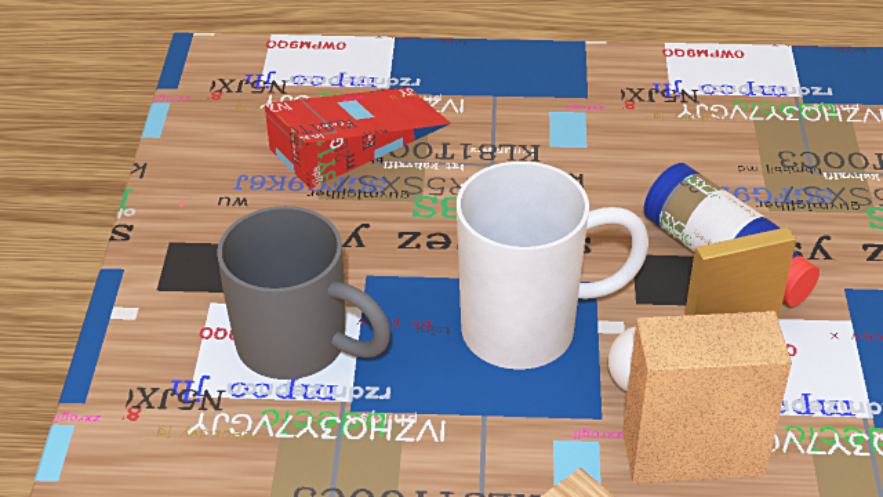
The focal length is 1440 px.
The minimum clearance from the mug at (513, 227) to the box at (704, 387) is 7 cm.
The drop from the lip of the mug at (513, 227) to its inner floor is 10 cm.
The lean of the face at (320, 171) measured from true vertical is 0°.
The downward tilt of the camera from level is 44°.
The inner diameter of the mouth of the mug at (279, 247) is 7 cm.
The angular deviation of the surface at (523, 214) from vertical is 2°.
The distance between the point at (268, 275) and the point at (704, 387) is 30 cm.
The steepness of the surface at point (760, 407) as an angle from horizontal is 90°.
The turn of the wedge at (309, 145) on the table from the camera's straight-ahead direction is 54°.
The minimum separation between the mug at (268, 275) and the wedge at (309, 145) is 11 cm.
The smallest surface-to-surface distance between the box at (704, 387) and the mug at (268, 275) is 14 cm.
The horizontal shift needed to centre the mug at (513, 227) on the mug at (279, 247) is 15 cm.
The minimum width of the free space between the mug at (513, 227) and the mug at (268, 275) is 5 cm.
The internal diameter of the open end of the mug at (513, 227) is 7 cm.
